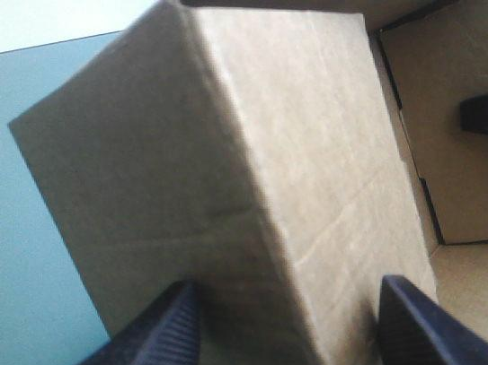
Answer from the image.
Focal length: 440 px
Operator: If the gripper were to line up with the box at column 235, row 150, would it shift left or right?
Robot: Looks like left.
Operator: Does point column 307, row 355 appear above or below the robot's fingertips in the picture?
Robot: In the picture, point column 307, row 355 is below the robot's fingertips.
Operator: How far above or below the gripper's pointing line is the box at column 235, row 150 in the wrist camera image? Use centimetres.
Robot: Go 5 centimetres up.
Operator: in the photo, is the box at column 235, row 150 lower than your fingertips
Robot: No.
